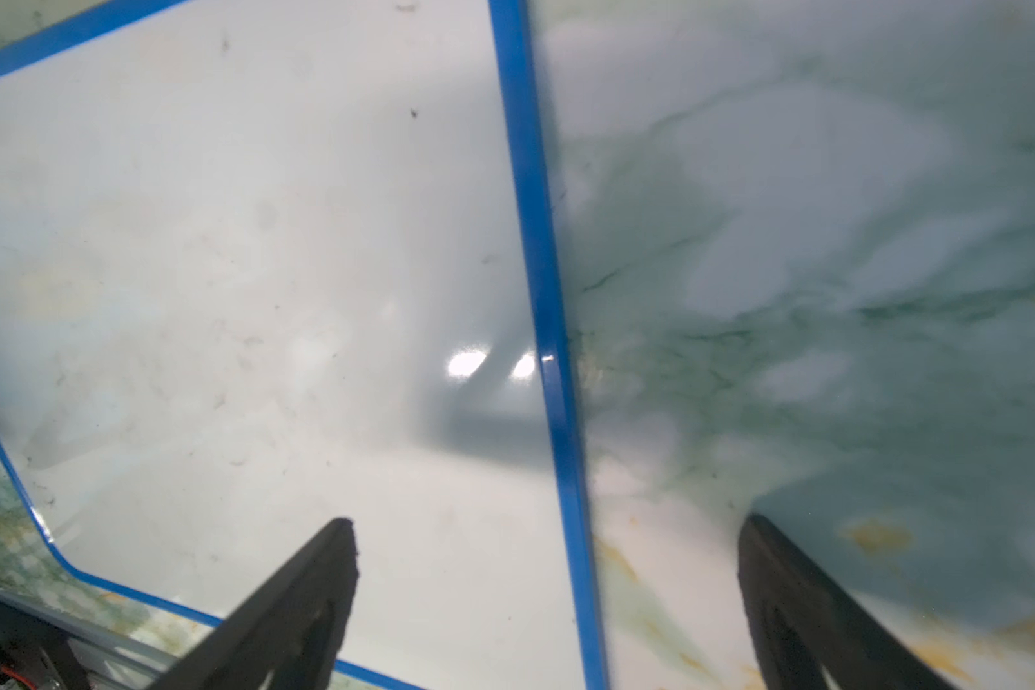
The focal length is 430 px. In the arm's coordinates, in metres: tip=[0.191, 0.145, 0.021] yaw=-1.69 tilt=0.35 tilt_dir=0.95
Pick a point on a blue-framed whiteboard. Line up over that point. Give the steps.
Blue-framed whiteboard: pixel (225, 262)
Spot straight below the gripper: (551, 495)
Gap right in the picture ≈ -0.096 m
Gap up in the picture ≈ 0.049 m
Picture right, in the arm's axes = (cos(yaw), sin(yaw)) = (cos(-1.69), sin(-1.69)) = (-0.119, -0.993)
Picture up, in the arm's axes = (-sin(yaw), cos(yaw)) = (0.993, -0.119)
Move = gap right × picture right + gap up × picture up = -0.096 × (-0.119, -0.993) + 0.049 × (0.993, -0.119) = (0.060, 0.089) m
Target = tip + move = (0.191, 0.145) + (0.060, 0.089) = (0.251, 0.234) m
Distance to move = √(0.060² + 0.089²) = 0.107 m
Lined up before moving (within 0.02 m)? 0.107 ≥ 0.02, so no
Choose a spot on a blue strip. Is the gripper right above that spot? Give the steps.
Blue strip: pixel (101, 23)
Spot straight below the gripper: (551, 495)
Gap right in the picture ≈ -0.122 m
Gap up in the picture ≈ 0.106 m
Picture right, in the arm's axes = (cos(yaw), sin(yaw)) = (cos(-1.69), sin(-1.69)) = (-0.119, -0.993)
Picture up, in the arm's axes = (-sin(yaw), cos(yaw)) = (0.993, -0.119)
Move = gap right × picture right + gap up × picture up = -0.122 × (-0.119, -0.993) + 0.106 × (0.993, -0.119) = (0.120, 0.109) m
Target = tip + move = (0.191, 0.145) + (0.120, 0.109) = (0.311, 0.254) m
Distance to move = √(0.120² + 0.109²) = 0.162 m
Lined up (within 0.02 m)? 0.162 ≥ 0.02, so no
